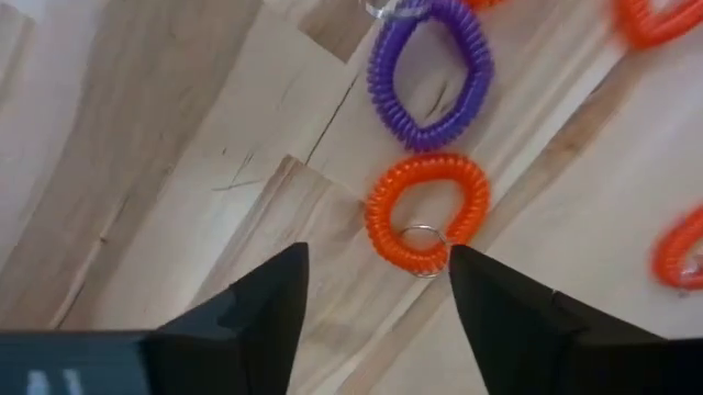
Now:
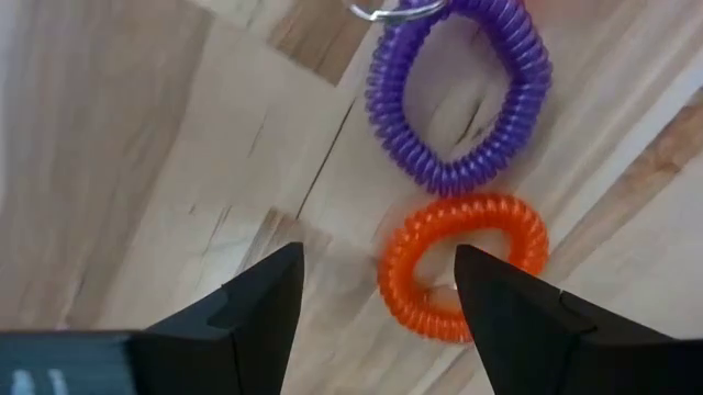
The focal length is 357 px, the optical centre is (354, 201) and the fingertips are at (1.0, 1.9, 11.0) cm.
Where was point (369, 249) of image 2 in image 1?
[359, 192]
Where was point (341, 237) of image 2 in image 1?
[338, 181]
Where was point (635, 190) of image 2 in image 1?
[551, 163]
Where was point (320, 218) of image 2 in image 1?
[324, 165]
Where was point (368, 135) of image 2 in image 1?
[366, 101]
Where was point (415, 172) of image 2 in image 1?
[398, 131]
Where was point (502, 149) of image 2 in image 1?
[460, 120]
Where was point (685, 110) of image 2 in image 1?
[583, 107]
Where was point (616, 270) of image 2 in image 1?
[537, 228]
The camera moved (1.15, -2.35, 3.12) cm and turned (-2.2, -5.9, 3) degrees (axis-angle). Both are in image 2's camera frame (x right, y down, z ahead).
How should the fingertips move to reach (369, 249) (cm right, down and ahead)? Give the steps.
Same point in image 1: (359, 192)
Lens distortion: small
Without the rotation = (359, 192) rotated by (2.2, 5.9, -3) degrees = (395, 177)
Shift in y = 177 - 249 = -72 px
Pixels from centre = 177 - 201 = -24 px
Depth = (focal length · move down - pixels from centre · move ahead) / shift = (357 · (-2.35) - (-24) · 3.12) / (-72) = (-838.95 - (-74.88)) / (-72) = -764.07 / (-72) = 10.6 cm
Right of the camera = (x - centre x) · depth / focal length = (369 - 354) · 10.6 / 357 = 0.4 cm
Down from the camera = (y - centre y) · depth / focal length = (249 - 201) · 10.6 / 357 = 1.4 cm
Offset = (right, down, depth) - fingertips = (0.4, 1.4, 10.6) - (1.0, 1.9, 11.0) = (-0.6, -0.5, -0.4) cm
Would the fingertips close on that exact spot? yes
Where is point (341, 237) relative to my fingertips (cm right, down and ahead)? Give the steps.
Same point in image 1: (338, 181)
Lens distortion: small
Without the rotation = (338, 181) rotated by (2.2, 5.9, -3) degrees = (373, 167)
Shift in y = 167 - 237 = -70 px
Pixels from centre = 167 - 201 = -34 px
Depth = (focal length · move down - pixels from centre · move ahead) / shift = (357 · (-2.35) - (-34) · 3.12) / (-70) = (-838.95 - (-106.08)) / (-70) = -732.87 / (-70) = 10.5 cm
Right of the camera = (x - centre x) · depth / focal length = (341 - 354) · 10.5 / 357 = -0.4 cm
Down from the camera = (y - centre y) · depth / focal length = (237 - 201) · 10.5 / 357 = 1.1 cm
Offset = (right, down, depth) - fingertips = (-0.4, 1.1, 10.5) - (1.0, 1.9, 11.0) = (-1.4, -0.8, -0.5) cm
Would the fingertips close on that exact spot? yes
